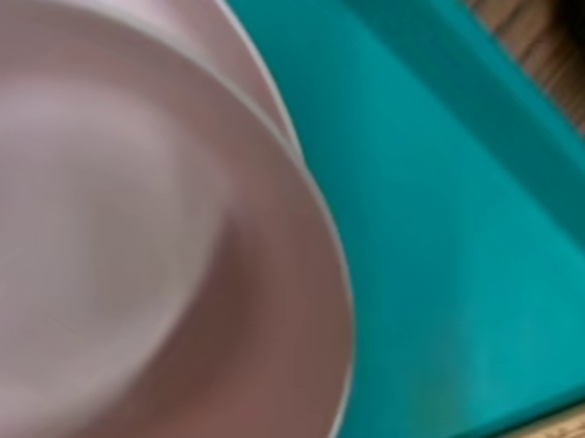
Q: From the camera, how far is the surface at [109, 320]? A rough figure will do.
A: roughly 16 centimeters
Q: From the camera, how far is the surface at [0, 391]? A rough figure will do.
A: roughly 16 centimeters
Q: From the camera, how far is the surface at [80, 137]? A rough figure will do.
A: roughly 15 centimeters
